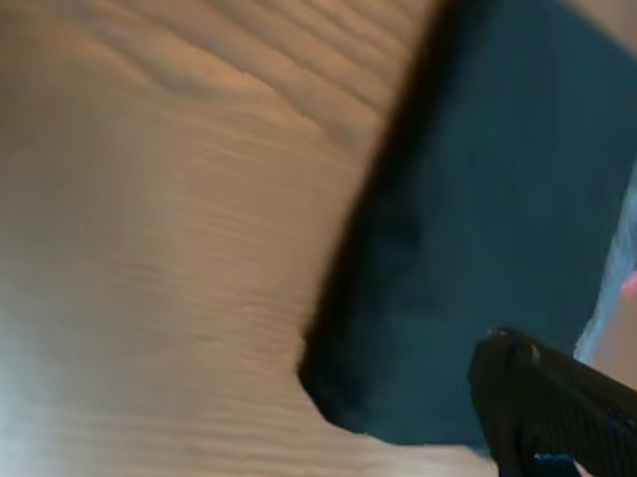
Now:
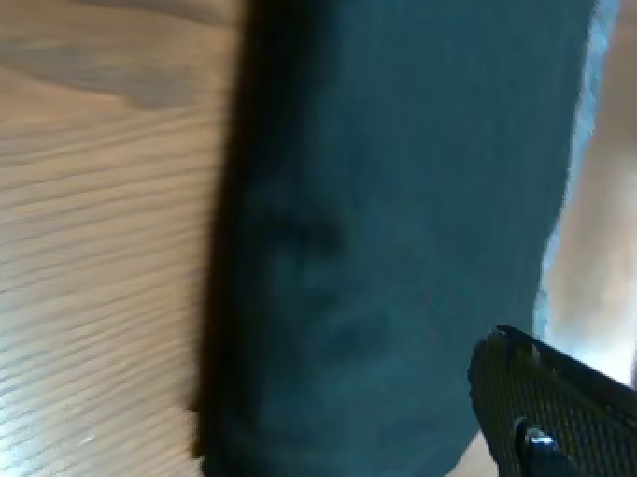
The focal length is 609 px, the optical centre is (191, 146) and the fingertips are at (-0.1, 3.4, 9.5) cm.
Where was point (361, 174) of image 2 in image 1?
[440, 211]
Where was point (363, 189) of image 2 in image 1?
[439, 216]
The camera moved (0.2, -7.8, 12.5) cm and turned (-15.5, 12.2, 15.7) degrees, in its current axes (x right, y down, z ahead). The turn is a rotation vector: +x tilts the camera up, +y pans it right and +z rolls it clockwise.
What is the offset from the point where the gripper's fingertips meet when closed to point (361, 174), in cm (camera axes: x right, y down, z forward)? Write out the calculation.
Match in image 1: (440, 211)
Lens distortion: small
Corrected for the turn = (440, 211) rotated by (15.5, -12.2, -15.7) degrees = (289, -3)
Disparity in y = -3 − 174 = -177 px
Pixels from centre = -3 − 146 = -149 px
Depth = (focal length × move down − pixels from centre × move ahead) / disparity = (609 × (-7.8) − (-149) × 12.5) / (-177) = (-4750.2 − (-1862.5)) / (-177) = -2887.7 / (-177) = 16.3 cm
Right of the camera = (x − centre x) × depth / focal length = (361 − 191) × 16.3 / 609 = 4.6 cm
Down from the camera = (y − centre y) × depth / focal length = (174 − 146) × 16.3 / 609 = 0.7 cm
From the fingertips = (right, down, depth) − fingertips = (4.6, 0.7, 16.3) − (-0.1, 3.4, 9.5) = (4.7, -2.7, 6.8) cm
If I closed now, would that point be between the fingertips? no
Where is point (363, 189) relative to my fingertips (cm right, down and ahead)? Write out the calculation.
Match in image 1: (439, 216)
Lens distortion: small
Corrected for the turn = (439, 216) rotated by (15.5, -12.2, -15.7) degrees = (289, 2)
Disparity in y = 2 − 189 = -187 px
Pixels from centre = 2 − 146 = -144 px
Depth = (focal length × move down − pixels from centre × move ahead) / disparity = (609 × (-7.8) − (-144) × 12.5) / (-187) = (-4750.2 − (-1800)) / (-187) = -2950.2 / (-187) = 15.8 cm
Right of the camera = (x − centre x) × depth / focal length = (363 − 191) × 15.8 / 609 = 4.5 cm
Down from the camera = (y − centre y) × depth / focal length = (189 − 146) × 15.8 / 609 = 1.1 cm
From the fingertips = (right, down, depth) − fingertips = (4.5, 1.1, 15.8) − (-0.1, 3.4, 9.5) = (4.6, -2.3, 6.3) cm
If I closed now, would that point be between the fingertips? no
